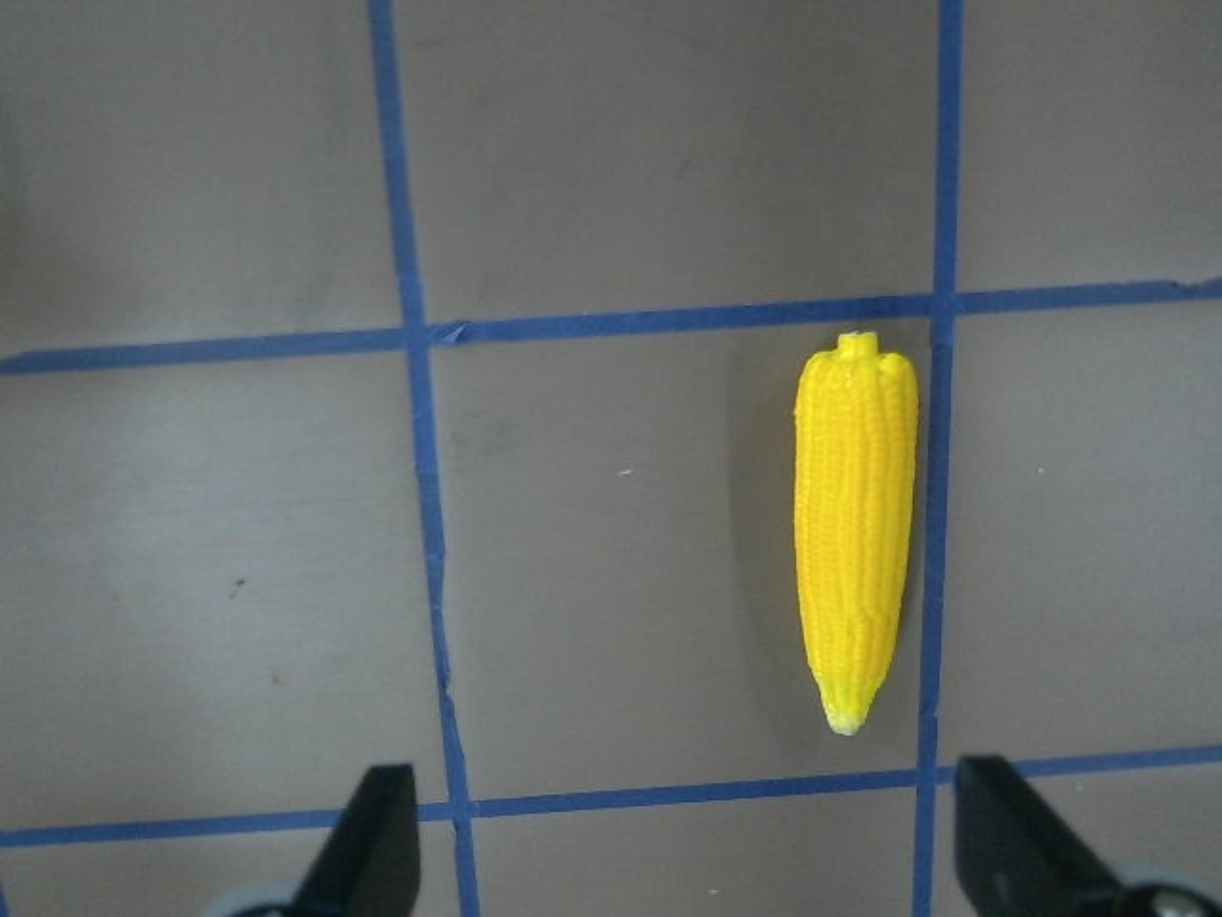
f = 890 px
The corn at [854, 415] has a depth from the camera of 35.8 centimeters.
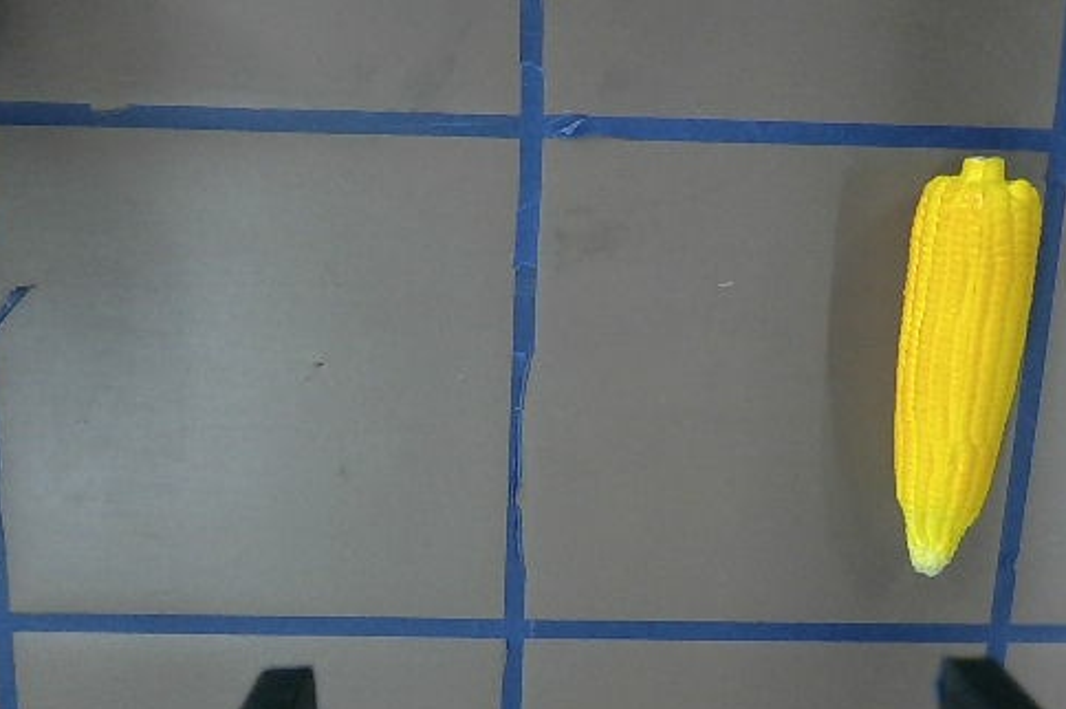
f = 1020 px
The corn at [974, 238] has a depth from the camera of 41.5 centimeters.
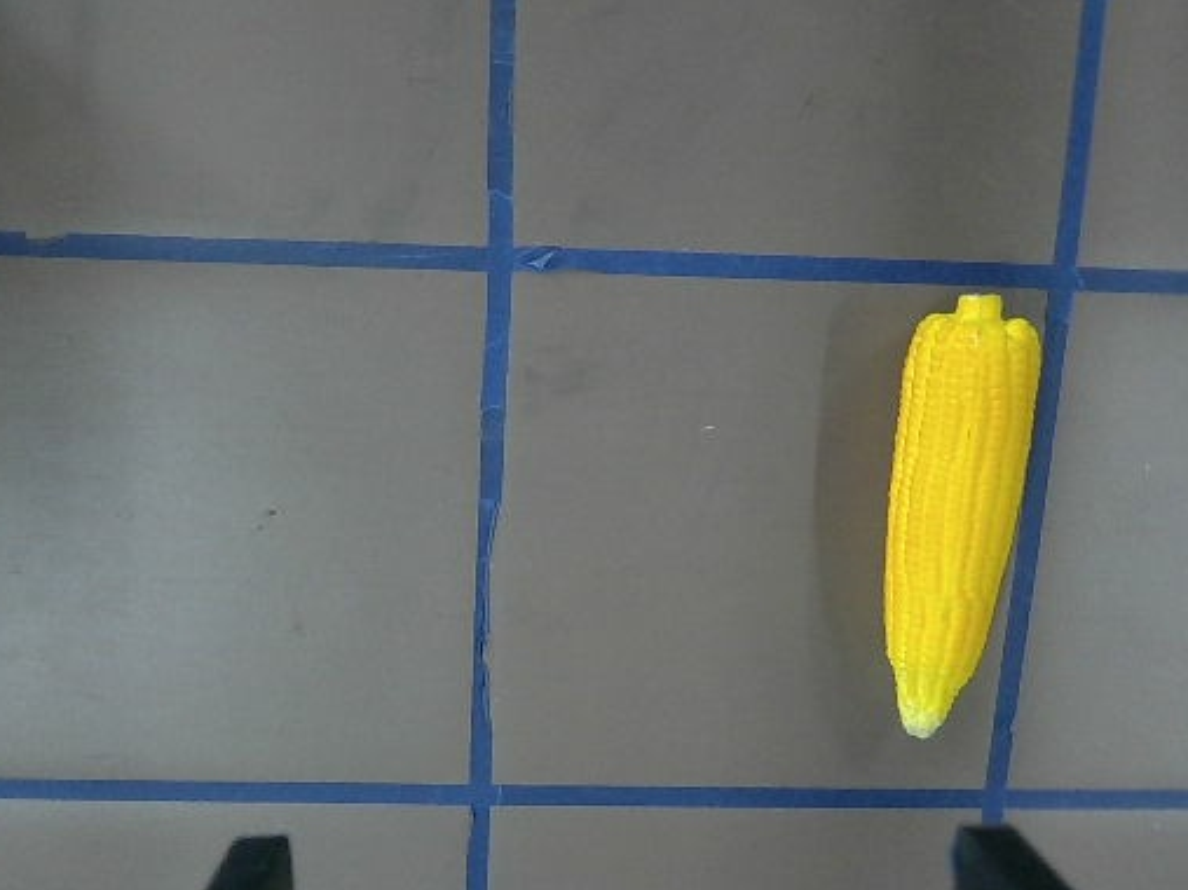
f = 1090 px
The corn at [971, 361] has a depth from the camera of 41.5 centimeters.
